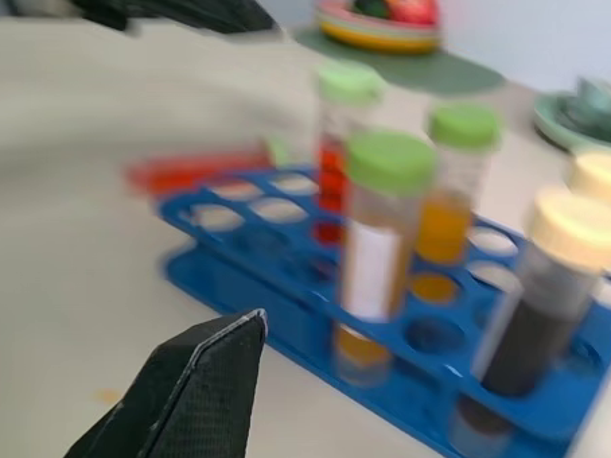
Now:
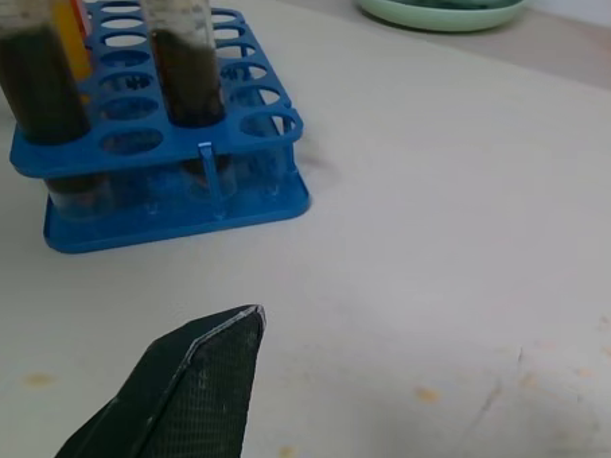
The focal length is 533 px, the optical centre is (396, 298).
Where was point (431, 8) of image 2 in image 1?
[608, 144]
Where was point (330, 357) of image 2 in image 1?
out of view
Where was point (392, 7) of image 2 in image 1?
[568, 135]
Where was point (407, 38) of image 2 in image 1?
hidden
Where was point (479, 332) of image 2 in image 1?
out of view
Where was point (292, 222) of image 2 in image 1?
hidden
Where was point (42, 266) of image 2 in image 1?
hidden
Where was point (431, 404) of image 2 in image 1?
out of view
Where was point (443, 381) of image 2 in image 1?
out of view
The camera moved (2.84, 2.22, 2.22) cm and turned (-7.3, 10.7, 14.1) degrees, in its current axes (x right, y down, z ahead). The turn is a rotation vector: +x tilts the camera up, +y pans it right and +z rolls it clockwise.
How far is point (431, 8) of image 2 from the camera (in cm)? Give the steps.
Match in image 1: (608, 144)
Lens distortion: small
With the camera's turn undone = (608, 144) rotated by (7.3, -10.7, -14.1) degrees = (457, 41)
Disparity in y = 41 − 8 = 33 px
Pixels from centre = 41 − 298 = -257 px
Depth = (focal length × move down − pixels from centre × move ahead) ÷ disparity = (533 × 2.22 − (-257) × 2.22) ÷ 33 = (1183.26 − (-570.54)) ÷ 33 = 1753.8 ÷ 33 = 53.1 cm
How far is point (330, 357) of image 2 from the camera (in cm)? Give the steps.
Match in image 1: out of view, so can't triangulate
Depth by eye ≈ 21.6 cm
